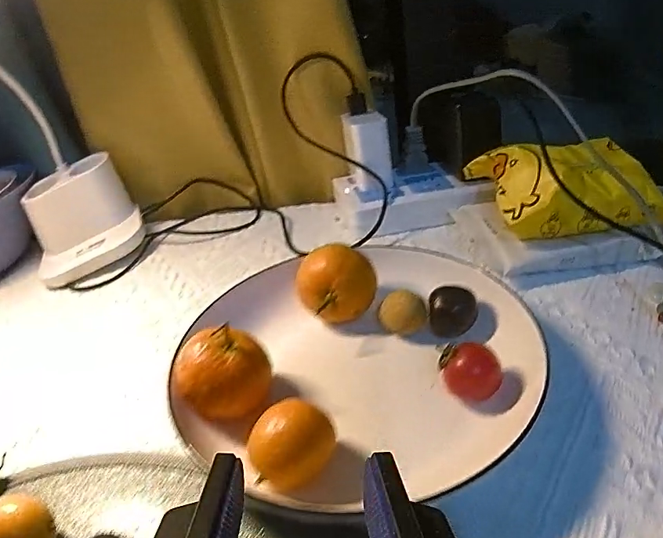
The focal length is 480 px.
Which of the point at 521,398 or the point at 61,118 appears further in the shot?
the point at 61,118

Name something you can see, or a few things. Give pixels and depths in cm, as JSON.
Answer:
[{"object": "power strip", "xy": [403, 192], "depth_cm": 37.0}, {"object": "white plate", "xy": [371, 392], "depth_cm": 22.6}, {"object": "yellow bag", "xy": [538, 207], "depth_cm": 28.7}, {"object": "lit desk lamp", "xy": [87, 226], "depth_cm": 39.0}]

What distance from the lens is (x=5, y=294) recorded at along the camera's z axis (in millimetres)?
363

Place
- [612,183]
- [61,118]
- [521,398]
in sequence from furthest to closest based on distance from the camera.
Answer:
[61,118]
[612,183]
[521,398]

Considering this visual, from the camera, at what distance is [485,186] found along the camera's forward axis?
36.5 cm

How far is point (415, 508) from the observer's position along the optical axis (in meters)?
0.092

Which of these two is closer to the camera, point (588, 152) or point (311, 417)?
point (311, 417)

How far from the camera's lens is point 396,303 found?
0.817 feet

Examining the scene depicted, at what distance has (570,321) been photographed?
0.846 ft

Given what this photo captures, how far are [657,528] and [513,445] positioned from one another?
0.261 ft

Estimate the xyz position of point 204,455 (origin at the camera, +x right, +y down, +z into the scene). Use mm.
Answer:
(-51, 74, 178)

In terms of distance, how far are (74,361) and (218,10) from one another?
281 mm

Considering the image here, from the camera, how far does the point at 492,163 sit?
0.327 m

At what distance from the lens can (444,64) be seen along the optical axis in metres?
0.412

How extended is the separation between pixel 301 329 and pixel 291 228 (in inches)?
5.75

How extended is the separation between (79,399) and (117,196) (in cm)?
21.5

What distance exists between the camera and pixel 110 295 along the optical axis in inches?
13.41

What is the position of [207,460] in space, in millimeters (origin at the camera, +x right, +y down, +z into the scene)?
(-49, 75, 174)
